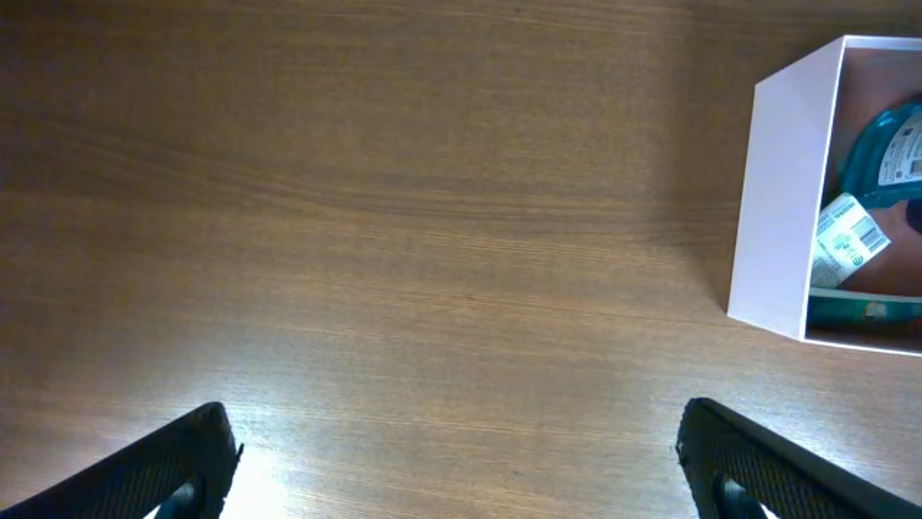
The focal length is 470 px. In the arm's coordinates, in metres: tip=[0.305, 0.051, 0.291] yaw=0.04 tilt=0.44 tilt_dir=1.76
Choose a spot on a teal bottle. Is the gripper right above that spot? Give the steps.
Teal bottle: at (882, 172)
Going straight down, the gripper lands at: (487, 292)
Error right in the image ≈ 0.283 m
Error up in the image ≈ 0.094 m
Image right, in the arm's axes = (cos(yaw), sin(yaw)) = (cos(0.04), sin(0.04)) = (0.999, 0.040)
Image up, in the arm's axes = (-sin(yaw), cos(yaw)) = (-0.040, 0.999)
Move = error right × image right + error up × image up = 0.283 × (0.999, 0.040) + 0.094 × (-0.040, 0.999) = (0.279, 0.105) m
Goal = tip + move = (0.305, 0.051) + (0.279, 0.105) = (0.584, 0.156) m
Distance to move = √(0.279² + 0.105²) = 0.298 m
Lined up (within 0.02 m)? 0.298 ≥ 0.02, so no
